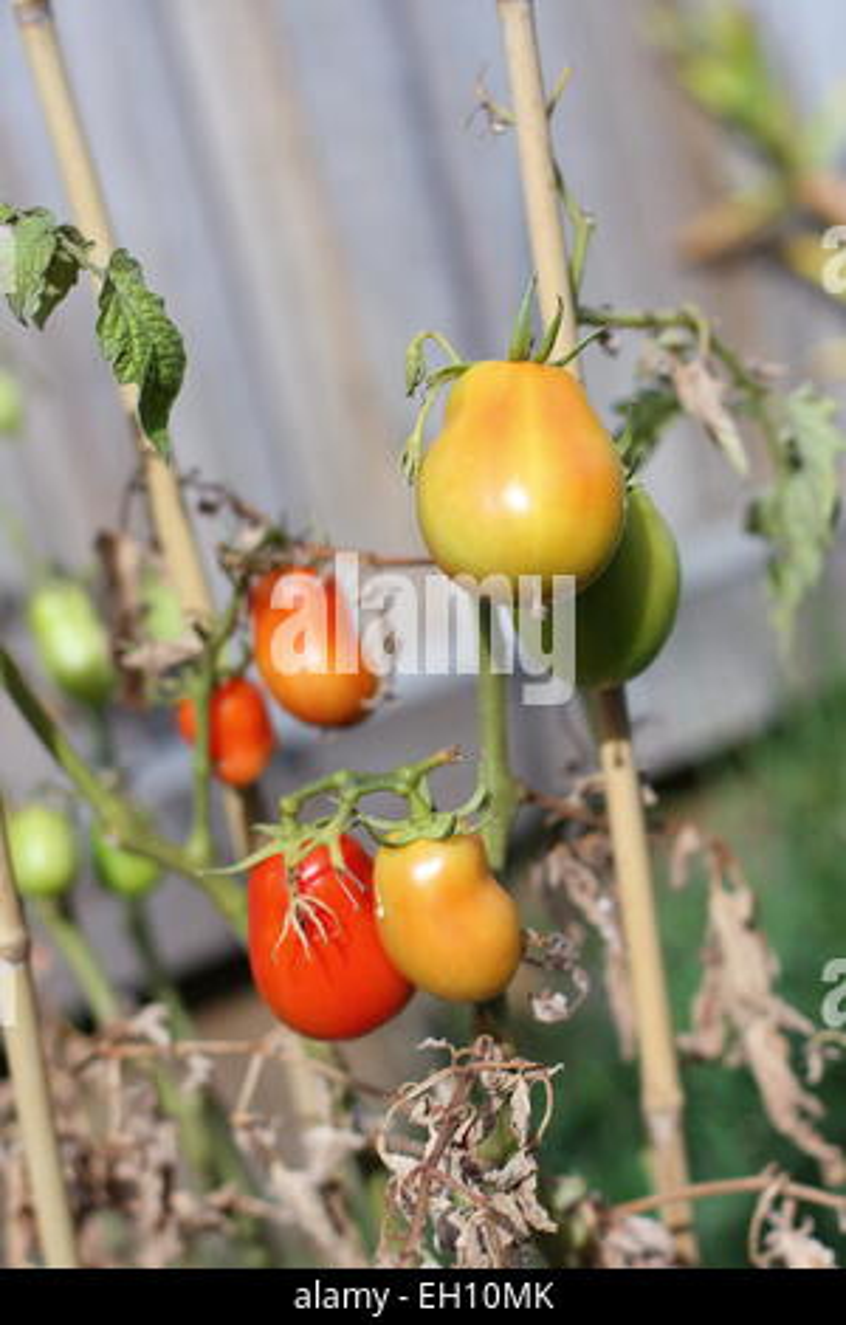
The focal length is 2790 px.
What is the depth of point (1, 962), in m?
0.902
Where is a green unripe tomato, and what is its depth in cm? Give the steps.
Location: (630, 601)
Endpoints: (599, 689), (658, 511)
Size in pixels = sqrt((658 - 599)**2 + (689 - 511)**2) = 188 px
Real size ~ 5.8 cm
Depth = focal length * real size / size in pixels = 2790 * 5.8 / 188 = 86.1 cm
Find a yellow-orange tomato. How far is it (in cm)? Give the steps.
Location: (520, 477)
Endpoints: (506, 365), (545, 587)
Size in pixels = sqrt((545 - 506)**2 + (587 - 365)**2) = 225 px
Real size ~ 6.2 cm
Depth = focal length * real size / size in pixels = 2790 * 6.2 / 225 = 76.9 cm
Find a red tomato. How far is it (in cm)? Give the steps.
Location: (322, 945)
Endpoints: (280, 855), (353, 1038)
Size in pixels = sqrt((353 - 280)**2 + (1038 - 855)**2) = 197 px
Real size ~ 6.0 cm
Depth = focal length * real size / size in pixels = 2790 * 6.0 / 197 = 85.0 cm
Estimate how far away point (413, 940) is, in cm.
81.2
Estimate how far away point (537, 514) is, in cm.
76.1
